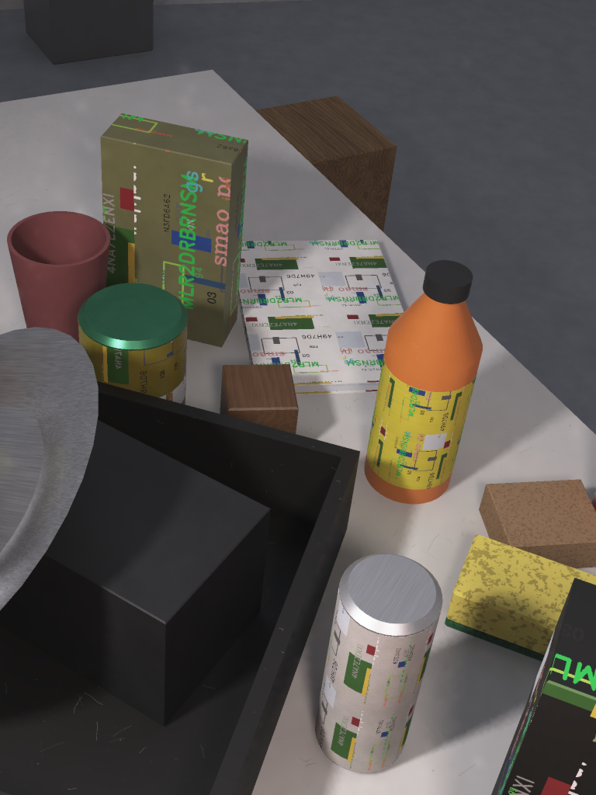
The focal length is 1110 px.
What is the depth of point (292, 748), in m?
0.641
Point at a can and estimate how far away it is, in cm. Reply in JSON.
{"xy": [375, 660], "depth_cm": 56.1}
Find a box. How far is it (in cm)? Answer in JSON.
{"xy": [176, 216], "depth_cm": 84.3}
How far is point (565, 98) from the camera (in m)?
2.956
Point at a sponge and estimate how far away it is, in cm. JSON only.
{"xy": [511, 596], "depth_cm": 69.6}
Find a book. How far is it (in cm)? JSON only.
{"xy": [318, 311], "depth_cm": 94.4}
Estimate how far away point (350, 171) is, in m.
2.064
